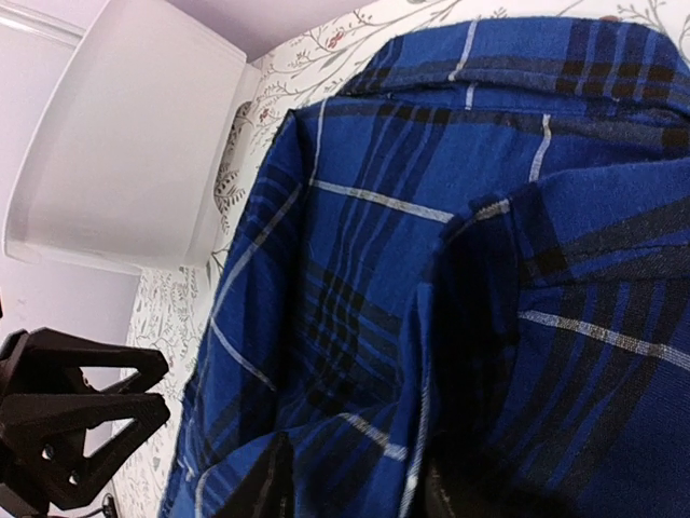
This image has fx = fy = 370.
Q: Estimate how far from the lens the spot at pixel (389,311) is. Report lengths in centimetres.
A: Looking through the camera, the spot at pixel (389,311) is about 12.7 cm away.
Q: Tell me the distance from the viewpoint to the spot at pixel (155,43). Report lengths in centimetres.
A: The camera sees the spot at pixel (155,43) at a depth of 24.2 cm.
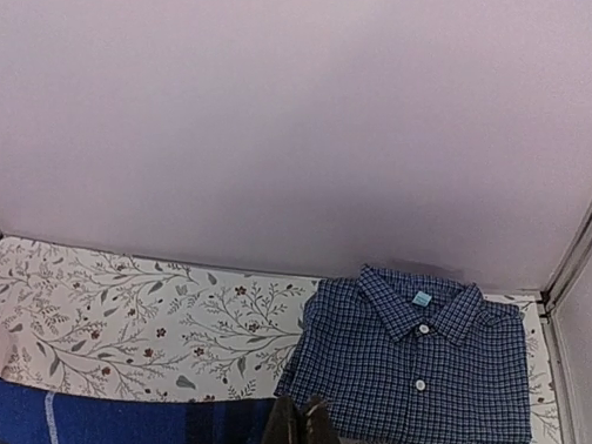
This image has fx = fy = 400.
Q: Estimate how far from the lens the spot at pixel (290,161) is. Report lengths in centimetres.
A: Looking through the camera, the spot at pixel (290,161) is about 52.1 cm away.
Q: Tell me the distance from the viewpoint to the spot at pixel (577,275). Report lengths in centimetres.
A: The camera sees the spot at pixel (577,275) at a depth of 54.1 cm.
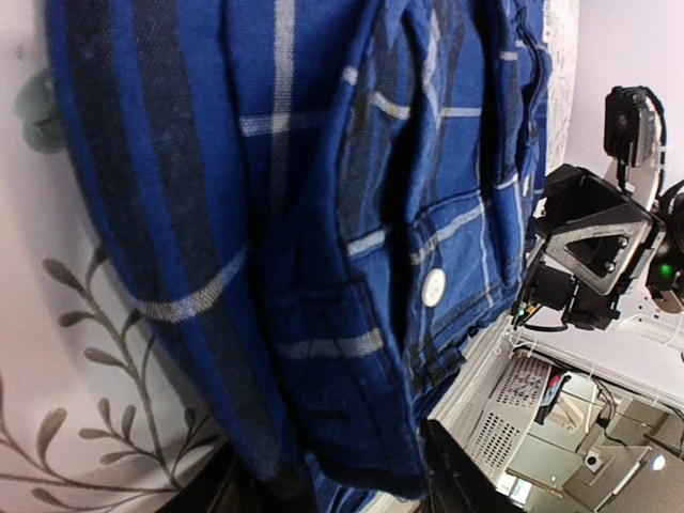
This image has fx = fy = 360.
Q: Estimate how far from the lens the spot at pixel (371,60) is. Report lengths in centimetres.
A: Looking through the camera, the spot at pixel (371,60) is about 6.3 cm away.
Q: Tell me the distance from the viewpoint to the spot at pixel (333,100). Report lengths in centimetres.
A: The camera sees the spot at pixel (333,100) at a depth of 6.1 cm.
